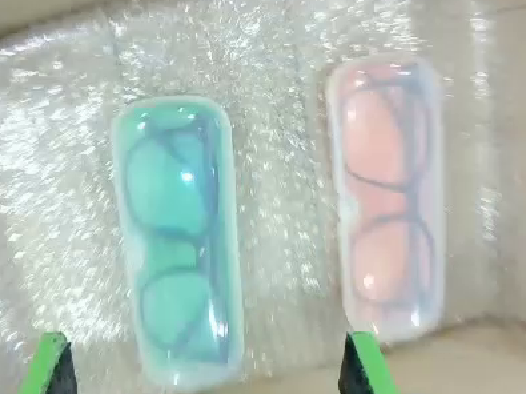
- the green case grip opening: 6.2 cm
